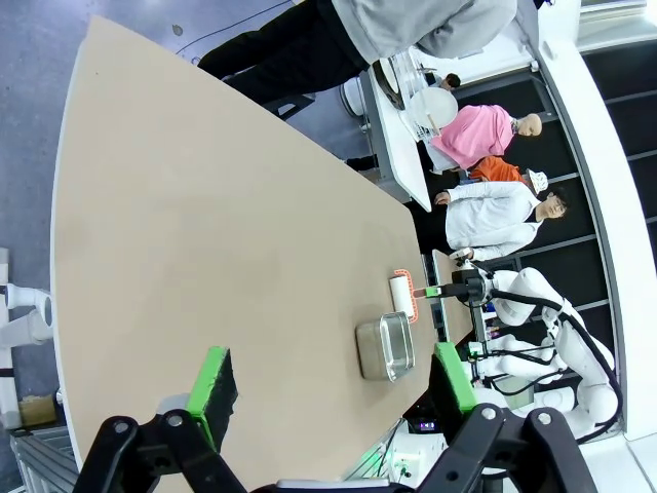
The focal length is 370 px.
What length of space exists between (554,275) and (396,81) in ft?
11.311

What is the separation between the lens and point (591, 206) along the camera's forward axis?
143.14 inches

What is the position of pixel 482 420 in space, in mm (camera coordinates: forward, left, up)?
(93, -45, -48)

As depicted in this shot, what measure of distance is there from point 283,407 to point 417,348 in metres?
0.656

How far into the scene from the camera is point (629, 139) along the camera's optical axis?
10.569ft

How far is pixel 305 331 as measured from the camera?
1.748 ft

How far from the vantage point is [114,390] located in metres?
0.256

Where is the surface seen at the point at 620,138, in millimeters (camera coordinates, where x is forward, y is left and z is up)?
(3289, -3472, 1350)

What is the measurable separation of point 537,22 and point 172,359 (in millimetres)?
4750

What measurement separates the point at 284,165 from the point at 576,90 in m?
4.673

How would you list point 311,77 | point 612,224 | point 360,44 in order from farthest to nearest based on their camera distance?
1. point 612,224
2. point 311,77
3. point 360,44

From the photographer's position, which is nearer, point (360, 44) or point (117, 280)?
point (117, 280)

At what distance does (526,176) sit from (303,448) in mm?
3152

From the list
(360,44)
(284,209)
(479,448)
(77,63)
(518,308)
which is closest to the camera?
(479,448)

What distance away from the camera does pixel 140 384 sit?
0.280 meters

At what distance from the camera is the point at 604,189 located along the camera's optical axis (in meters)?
3.385

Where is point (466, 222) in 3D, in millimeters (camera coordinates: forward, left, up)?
(2231, -874, 187)

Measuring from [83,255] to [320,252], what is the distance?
415 mm

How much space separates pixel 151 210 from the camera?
33.7 cm

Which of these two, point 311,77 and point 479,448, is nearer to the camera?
point 479,448

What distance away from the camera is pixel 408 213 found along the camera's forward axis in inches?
49.68

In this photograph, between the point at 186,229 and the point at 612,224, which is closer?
the point at 186,229

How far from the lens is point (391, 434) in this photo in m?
1.059
